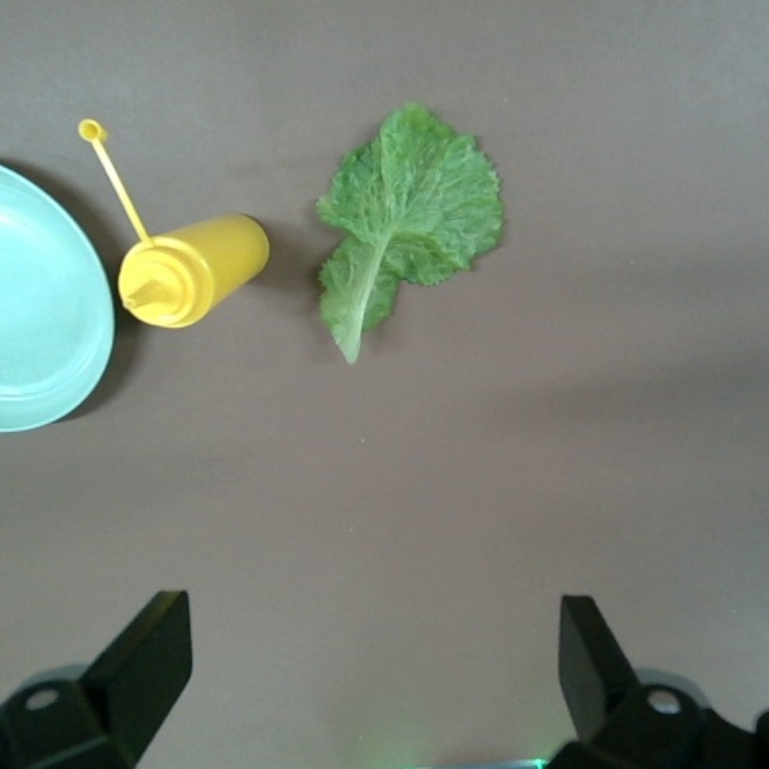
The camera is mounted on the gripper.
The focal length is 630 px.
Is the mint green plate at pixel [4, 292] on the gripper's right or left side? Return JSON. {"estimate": "left"}
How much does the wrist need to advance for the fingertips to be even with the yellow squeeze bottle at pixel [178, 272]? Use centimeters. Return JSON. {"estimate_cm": 15.9}
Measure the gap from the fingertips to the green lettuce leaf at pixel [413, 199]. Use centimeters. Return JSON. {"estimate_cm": 31.6}
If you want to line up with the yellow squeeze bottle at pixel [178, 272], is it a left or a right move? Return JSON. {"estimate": "left"}
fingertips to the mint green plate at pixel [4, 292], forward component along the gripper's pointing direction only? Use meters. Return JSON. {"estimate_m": 0.306}
